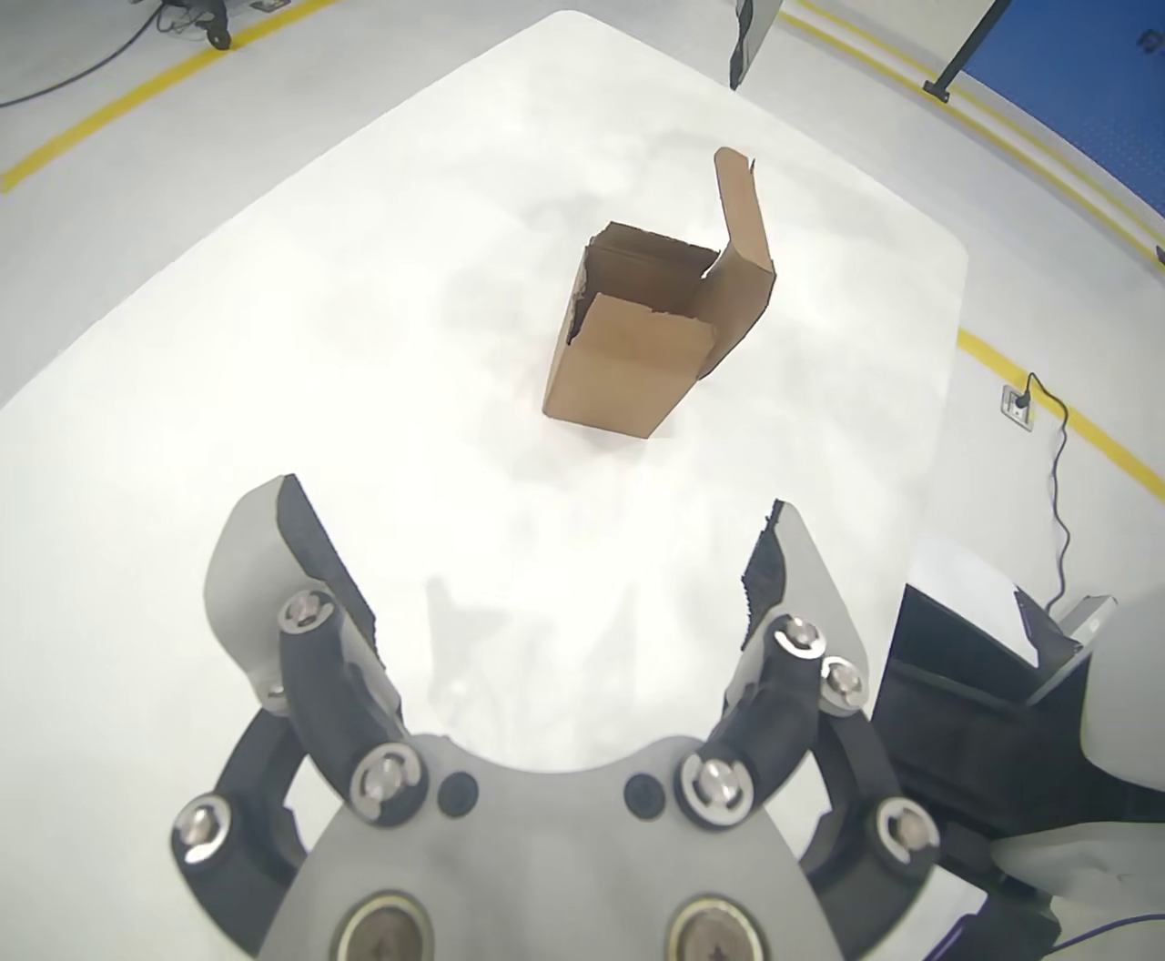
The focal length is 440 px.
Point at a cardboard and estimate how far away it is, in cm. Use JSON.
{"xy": [604, 375], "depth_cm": 26.4}
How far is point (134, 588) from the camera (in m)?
0.229
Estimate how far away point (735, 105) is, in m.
0.500
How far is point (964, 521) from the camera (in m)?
1.072
